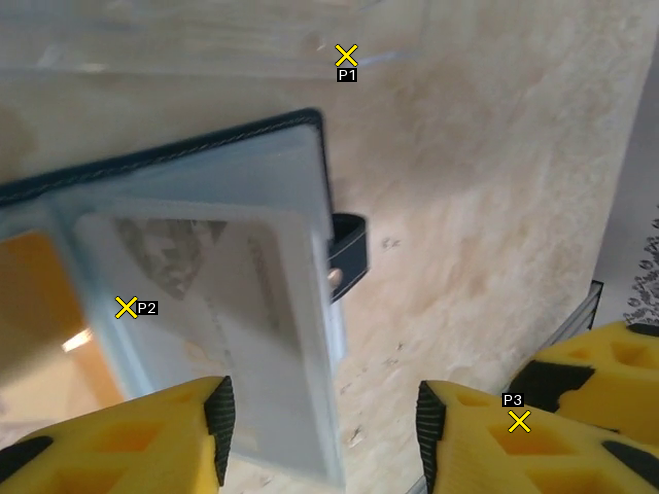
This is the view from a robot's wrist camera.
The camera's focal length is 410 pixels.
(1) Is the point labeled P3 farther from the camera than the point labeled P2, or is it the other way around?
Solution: The point labeled P2.
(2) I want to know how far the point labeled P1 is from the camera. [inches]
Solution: 5.8 in.
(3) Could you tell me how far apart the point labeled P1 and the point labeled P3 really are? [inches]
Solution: 5.1 in.
